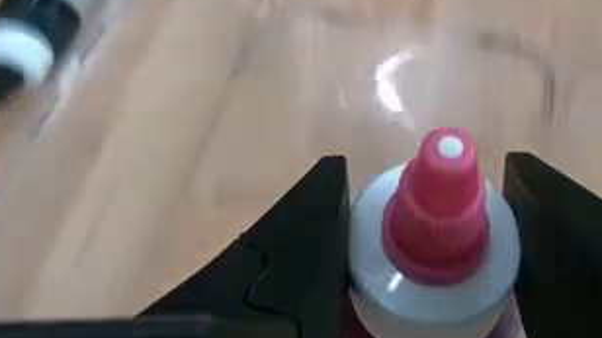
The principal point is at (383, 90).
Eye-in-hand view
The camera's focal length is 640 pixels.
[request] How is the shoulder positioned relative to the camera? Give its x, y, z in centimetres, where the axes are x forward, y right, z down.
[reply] [8.4, 0.7, 2.8]
